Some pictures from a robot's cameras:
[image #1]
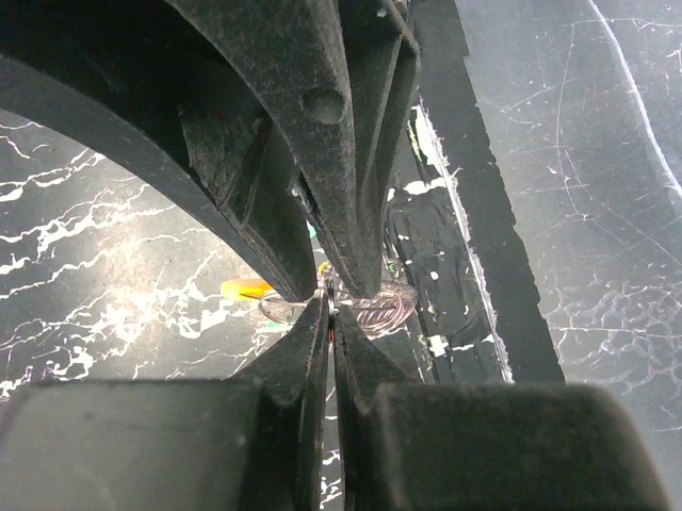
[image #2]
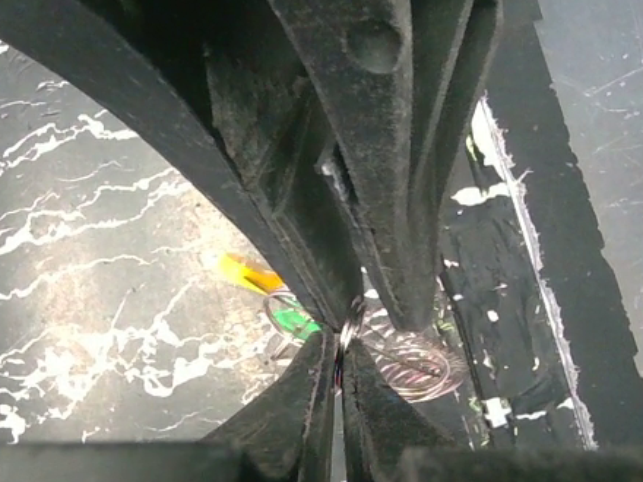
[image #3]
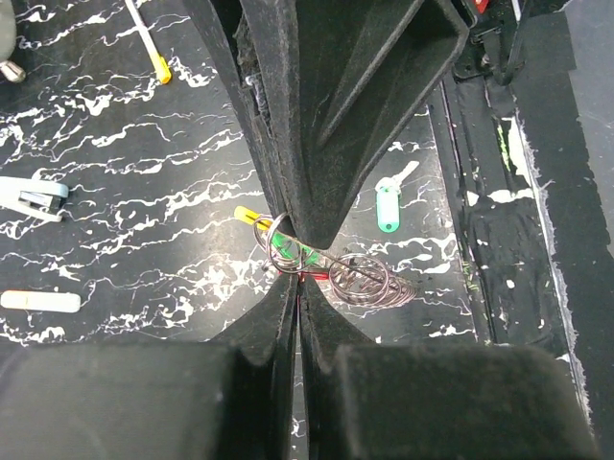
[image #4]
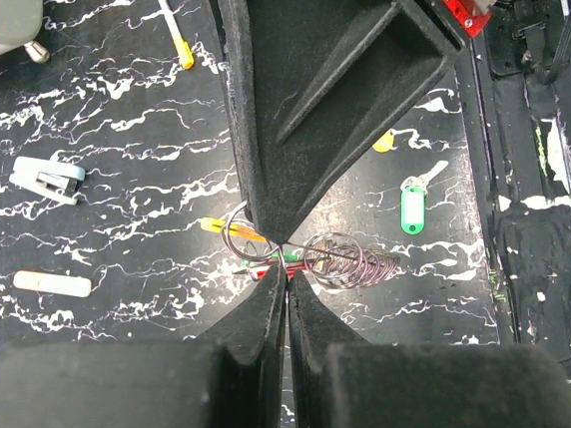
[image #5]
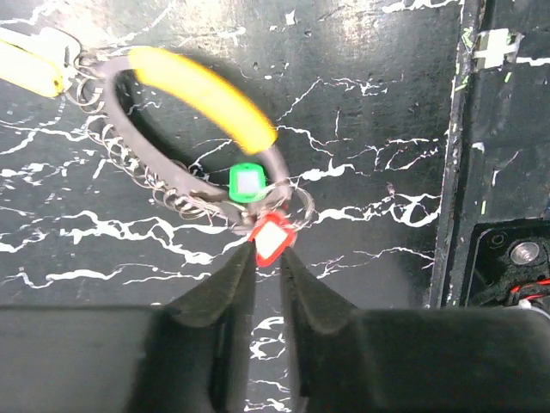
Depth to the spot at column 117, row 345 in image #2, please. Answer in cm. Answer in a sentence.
The distance between the lens and the spot at column 117, row 345 in image #2 is 41.7 cm.
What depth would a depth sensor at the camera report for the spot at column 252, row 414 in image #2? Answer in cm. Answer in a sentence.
The distance between the lens and the spot at column 252, row 414 in image #2 is 9.1 cm.
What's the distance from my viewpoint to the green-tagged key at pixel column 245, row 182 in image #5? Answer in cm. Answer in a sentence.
The depth of the green-tagged key at pixel column 245, row 182 in image #5 is 21.0 cm.
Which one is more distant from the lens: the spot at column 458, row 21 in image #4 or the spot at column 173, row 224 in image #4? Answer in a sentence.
Of the spot at column 458, row 21 in image #4 and the spot at column 173, row 224 in image #4, the one sitting further away is the spot at column 173, row 224 in image #4.
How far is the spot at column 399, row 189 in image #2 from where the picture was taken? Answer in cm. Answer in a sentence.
Measured from the camera, the spot at column 399, row 189 in image #2 is 10.4 cm away.
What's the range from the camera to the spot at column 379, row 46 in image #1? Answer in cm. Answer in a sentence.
The distance between the lens and the spot at column 379, row 46 in image #1 is 11.0 cm.
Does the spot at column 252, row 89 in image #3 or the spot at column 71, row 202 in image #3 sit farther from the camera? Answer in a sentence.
Between the spot at column 71, row 202 in image #3 and the spot at column 252, row 89 in image #3, the one that lies farther from the camera is the spot at column 71, row 202 in image #3.
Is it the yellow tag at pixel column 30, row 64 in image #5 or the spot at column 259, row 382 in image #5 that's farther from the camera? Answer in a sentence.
As for the yellow tag at pixel column 30, row 64 in image #5 and the spot at column 259, row 382 in image #5, the farther away is the spot at column 259, row 382 in image #5.
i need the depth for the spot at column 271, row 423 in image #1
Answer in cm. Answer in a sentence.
The distance between the lens and the spot at column 271, row 423 in image #1 is 4.4 cm.
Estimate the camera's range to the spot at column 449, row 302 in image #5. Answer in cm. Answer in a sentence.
The range from the camera to the spot at column 449, row 302 in image #5 is 28.2 cm.
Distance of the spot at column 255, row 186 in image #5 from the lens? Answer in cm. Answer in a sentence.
Relative to the camera, the spot at column 255, row 186 in image #5 sits at a depth of 20.9 cm.
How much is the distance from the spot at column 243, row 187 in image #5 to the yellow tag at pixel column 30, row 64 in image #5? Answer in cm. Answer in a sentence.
A string stretched from the spot at column 243, row 187 in image #5 to the yellow tag at pixel column 30, row 64 in image #5 would measure 14.7 cm.
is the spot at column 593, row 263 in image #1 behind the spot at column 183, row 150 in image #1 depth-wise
yes
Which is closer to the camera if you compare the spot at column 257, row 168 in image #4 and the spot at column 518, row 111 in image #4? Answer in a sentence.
Depth-wise, of the spot at column 257, row 168 in image #4 and the spot at column 518, row 111 in image #4, the nearer is the spot at column 257, row 168 in image #4.
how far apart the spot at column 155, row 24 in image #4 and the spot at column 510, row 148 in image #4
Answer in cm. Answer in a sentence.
A straight line from the spot at column 155, row 24 in image #4 to the spot at column 510, row 148 in image #4 would be 45.8 cm long.
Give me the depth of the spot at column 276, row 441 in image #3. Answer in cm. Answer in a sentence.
The distance between the camera and the spot at column 276, row 441 in image #3 comes out to 7.0 cm.
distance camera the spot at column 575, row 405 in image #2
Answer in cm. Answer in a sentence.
The distance between the lens and the spot at column 575, row 405 in image #2 is 40.2 cm.
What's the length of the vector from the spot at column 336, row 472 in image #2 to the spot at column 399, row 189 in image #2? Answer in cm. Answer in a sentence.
distance from the spot at column 336, row 472 in image #2 to the spot at column 399, row 189 in image #2 is roughly 34.3 cm
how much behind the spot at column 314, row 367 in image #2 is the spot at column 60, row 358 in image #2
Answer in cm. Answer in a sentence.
The spot at column 60, row 358 in image #2 is more remote from the camera than the spot at column 314, row 367 in image #2 by 30.2 cm.
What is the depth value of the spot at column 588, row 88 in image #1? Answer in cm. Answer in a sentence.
The camera sees the spot at column 588, row 88 in image #1 at a depth of 42.2 cm.
